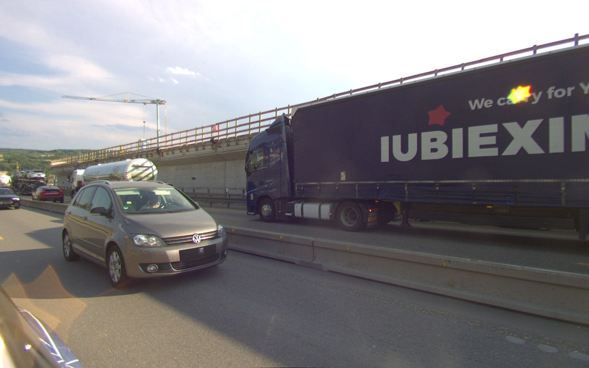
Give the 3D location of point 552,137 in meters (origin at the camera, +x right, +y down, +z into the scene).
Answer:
(5.28, -0.88, 6.15)

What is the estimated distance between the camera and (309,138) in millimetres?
10209

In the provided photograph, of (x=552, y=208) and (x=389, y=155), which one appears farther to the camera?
(x=389, y=155)

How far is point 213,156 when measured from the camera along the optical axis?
84.1ft

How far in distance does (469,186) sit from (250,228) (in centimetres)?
670

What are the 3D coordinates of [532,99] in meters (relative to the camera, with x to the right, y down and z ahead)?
(5.03, -1.69, 6.36)

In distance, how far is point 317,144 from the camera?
9.99 metres

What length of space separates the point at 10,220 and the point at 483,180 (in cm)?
1902

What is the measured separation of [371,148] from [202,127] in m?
20.3

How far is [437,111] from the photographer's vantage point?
24.9 feet

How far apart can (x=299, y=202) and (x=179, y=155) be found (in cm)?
2123

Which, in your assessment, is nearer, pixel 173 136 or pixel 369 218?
pixel 369 218

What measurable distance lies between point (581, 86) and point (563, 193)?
201 centimetres

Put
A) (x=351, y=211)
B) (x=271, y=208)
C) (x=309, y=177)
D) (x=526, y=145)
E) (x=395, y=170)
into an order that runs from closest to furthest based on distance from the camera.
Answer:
(x=526, y=145) < (x=395, y=170) < (x=351, y=211) < (x=309, y=177) < (x=271, y=208)

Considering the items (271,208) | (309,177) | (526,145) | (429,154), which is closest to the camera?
(526,145)

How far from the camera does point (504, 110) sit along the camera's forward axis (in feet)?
22.0

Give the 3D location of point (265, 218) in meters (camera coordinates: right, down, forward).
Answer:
(-0.96, 1.35, 11.82)

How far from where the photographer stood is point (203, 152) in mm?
26334

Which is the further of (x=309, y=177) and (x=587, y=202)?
(x=309, y=177)

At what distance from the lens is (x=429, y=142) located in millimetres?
7730

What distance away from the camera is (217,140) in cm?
2468

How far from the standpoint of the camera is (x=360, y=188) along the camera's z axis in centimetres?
898

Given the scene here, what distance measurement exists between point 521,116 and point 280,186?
721 centimetres
